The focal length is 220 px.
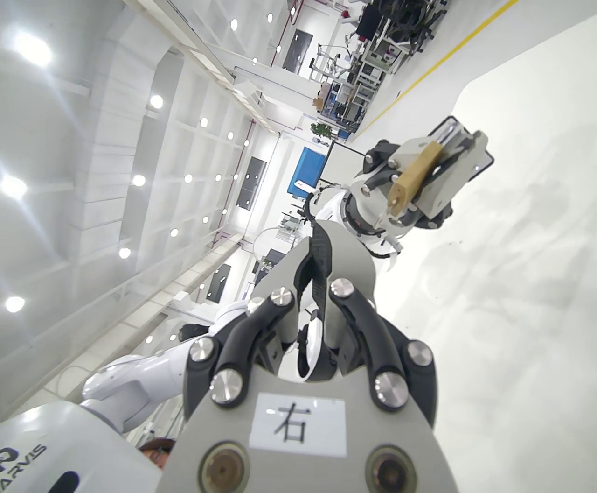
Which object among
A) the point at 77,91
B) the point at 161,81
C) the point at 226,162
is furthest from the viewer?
the point at 226,162

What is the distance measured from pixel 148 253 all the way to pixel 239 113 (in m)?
3.91

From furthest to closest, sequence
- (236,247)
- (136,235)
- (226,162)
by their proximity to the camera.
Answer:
(236,247), (226,162), (136,235)

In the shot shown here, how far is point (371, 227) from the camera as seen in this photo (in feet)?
0.85

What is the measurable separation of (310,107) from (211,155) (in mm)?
2484

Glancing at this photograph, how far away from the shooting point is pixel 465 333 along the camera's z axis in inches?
11.70

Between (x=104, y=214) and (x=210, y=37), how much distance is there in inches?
131.92

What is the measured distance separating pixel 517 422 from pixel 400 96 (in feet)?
15.05

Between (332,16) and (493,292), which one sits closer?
(493,292)

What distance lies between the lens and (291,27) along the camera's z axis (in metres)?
5.63

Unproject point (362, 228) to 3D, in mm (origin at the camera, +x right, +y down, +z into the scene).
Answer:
(71, -5, 272)

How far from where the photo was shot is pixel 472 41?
2.02m

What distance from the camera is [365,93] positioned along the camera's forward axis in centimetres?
530.4

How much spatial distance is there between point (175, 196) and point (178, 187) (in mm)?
185

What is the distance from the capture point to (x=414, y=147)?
154mm

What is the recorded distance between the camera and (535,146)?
281mm

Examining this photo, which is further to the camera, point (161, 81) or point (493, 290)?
point (161, 81)

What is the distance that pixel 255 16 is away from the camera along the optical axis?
4.44 meters

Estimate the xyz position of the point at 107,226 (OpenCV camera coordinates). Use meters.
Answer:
(-2.934, -0.098, 3.110)

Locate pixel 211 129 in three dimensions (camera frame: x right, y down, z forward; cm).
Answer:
(-202.0, -226.4, 475.1)

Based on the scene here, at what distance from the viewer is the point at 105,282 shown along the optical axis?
3.38m

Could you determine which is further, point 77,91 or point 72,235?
point 72,235

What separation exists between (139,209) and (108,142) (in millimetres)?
1229
